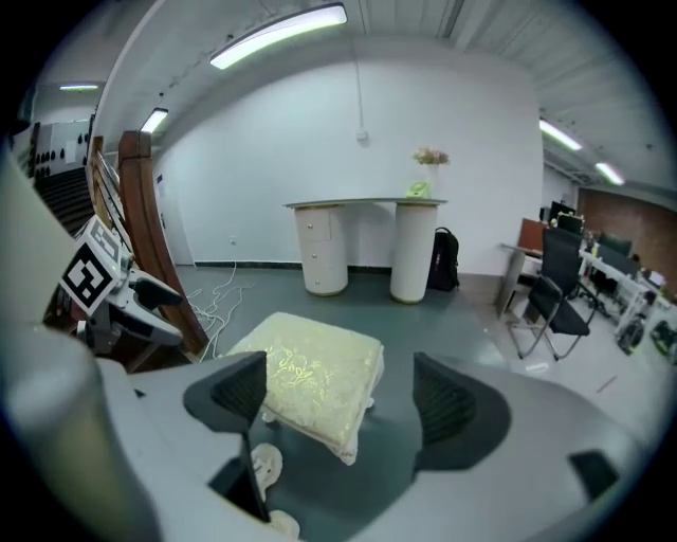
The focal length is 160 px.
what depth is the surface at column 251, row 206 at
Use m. 1.60
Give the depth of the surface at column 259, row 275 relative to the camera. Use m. 1.74
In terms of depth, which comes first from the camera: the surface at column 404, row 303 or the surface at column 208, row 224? surface at column 404, row 303
